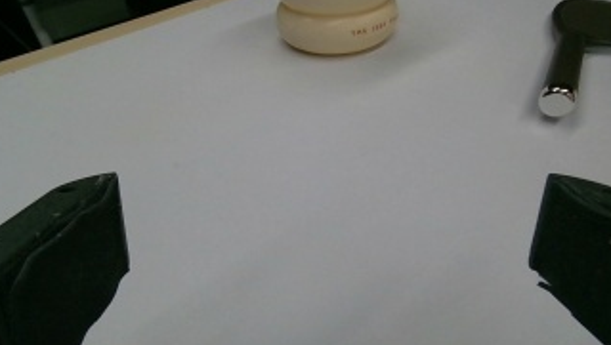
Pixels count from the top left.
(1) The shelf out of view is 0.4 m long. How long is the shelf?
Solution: The shelf is 0.4 m long.
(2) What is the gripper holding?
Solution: The gripper isn't holding anything.
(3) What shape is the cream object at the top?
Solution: Round with bulging sides
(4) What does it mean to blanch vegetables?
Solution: Boil briefly, then chill in ice water
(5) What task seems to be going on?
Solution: The open gripper is over a white surface with a few objects on it, but the exact task isn't clear.
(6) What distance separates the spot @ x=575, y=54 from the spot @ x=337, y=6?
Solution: 16.7 centimeters
